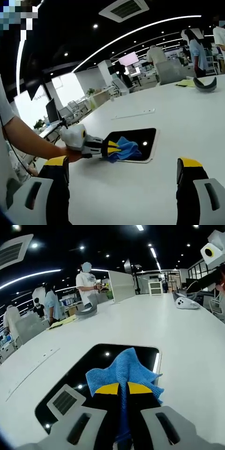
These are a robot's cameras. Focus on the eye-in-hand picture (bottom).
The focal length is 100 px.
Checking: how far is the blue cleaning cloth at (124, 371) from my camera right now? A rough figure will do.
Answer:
around 13 cm
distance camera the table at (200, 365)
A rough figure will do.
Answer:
around 11 cm
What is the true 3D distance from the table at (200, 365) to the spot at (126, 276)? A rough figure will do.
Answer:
around 138 cm
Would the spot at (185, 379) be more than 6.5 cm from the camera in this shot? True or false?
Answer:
true
